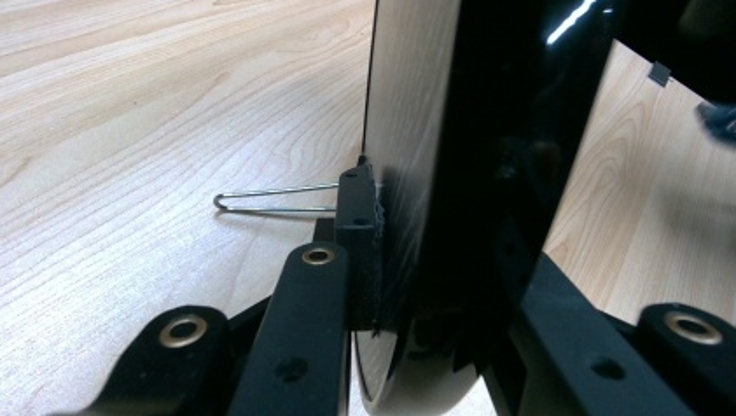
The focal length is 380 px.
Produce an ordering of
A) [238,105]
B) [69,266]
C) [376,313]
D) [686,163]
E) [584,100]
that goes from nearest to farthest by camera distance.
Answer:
1. [584,100]
2. [376,313]
3. [69,266]
4. [238,105]
5. [686,163]

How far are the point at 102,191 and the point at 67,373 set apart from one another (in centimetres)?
8.1

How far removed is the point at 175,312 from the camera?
6.3 cm

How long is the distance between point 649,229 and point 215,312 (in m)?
0.317

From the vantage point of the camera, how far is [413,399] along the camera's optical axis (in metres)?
0.076

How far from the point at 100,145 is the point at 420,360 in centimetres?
20.0

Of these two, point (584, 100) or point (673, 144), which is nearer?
point (584, 100)

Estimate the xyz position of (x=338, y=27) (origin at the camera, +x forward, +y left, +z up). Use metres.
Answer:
(0.304, 0.024, 0.145)

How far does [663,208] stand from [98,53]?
409mm

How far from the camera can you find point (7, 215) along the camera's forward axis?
16.3 cm

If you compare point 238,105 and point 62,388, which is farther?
point 238,105

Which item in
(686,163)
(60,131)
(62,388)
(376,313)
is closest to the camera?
(376,313)

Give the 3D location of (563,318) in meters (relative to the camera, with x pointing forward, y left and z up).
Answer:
(0.062, -0.032, -0.018)

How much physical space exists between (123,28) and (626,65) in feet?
1.560

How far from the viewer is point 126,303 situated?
0.159 metres

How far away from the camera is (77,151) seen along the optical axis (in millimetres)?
188

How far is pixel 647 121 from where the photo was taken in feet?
1.186

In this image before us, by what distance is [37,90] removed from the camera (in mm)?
199

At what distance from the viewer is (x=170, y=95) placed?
221 mm

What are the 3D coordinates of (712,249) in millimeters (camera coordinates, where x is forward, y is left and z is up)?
(287, -263, -31)

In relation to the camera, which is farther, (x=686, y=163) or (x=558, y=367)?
(x=686, y=163)

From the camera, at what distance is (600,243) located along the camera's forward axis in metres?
0.256

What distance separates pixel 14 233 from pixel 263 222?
0.102m
